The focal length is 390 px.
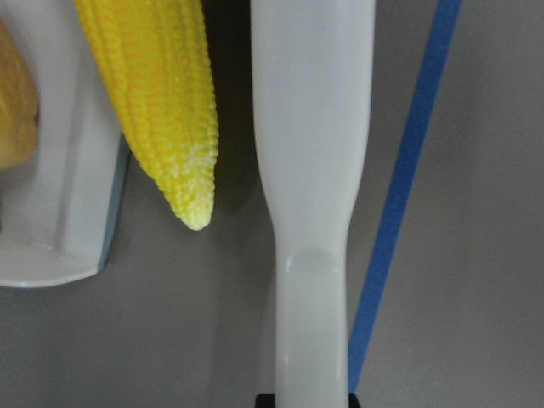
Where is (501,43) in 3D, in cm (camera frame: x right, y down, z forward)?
(10.2, -7.1, 17.5)

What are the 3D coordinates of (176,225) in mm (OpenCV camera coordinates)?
(-50, 12, 204)

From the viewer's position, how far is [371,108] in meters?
0.185

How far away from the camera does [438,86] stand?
18.0 cm

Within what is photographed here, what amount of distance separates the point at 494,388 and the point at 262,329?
0.122m

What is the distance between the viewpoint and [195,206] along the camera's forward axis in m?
0.171

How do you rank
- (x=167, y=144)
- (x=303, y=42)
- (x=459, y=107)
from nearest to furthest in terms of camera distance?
(x=303, y=42), (x=167, y=144), (x=459, y=107)

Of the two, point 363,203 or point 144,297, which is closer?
point 363,203

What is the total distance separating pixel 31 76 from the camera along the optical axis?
19.5 cm

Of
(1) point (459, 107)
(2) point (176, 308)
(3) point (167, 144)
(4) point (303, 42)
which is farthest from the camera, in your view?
(2) point (176, 308)

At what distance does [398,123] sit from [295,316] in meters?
0.110

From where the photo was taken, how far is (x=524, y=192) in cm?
18.4

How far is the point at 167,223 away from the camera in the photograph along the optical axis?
0.205 metres

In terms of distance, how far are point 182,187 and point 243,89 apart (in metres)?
0.059

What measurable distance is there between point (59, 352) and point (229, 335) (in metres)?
0.101

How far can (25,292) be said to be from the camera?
8.67 inches

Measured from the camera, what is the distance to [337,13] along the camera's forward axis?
0.370 ft

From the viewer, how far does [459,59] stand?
0.178 m

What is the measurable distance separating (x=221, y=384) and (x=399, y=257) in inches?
4.69

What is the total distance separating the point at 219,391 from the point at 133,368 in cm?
5.1

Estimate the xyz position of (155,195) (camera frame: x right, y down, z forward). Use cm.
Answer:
(-6.1, -0.4, 20.3)

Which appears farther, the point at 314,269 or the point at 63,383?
the point at 63,383

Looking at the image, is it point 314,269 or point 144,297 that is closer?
point 314,269
